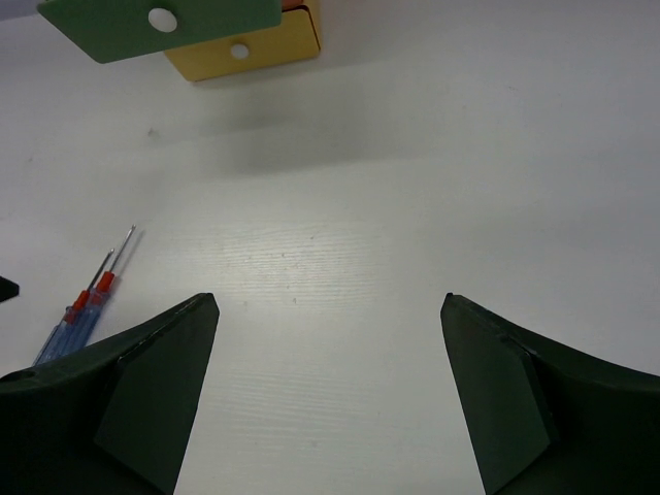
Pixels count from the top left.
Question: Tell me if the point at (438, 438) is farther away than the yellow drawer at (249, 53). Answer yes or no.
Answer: No.

